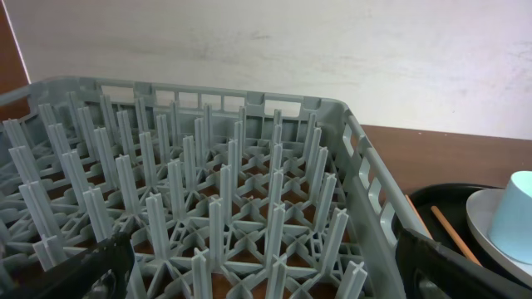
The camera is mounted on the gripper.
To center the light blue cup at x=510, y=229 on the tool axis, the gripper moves 274 mm right and 139 mm down.
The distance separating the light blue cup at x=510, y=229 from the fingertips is 346 mm.
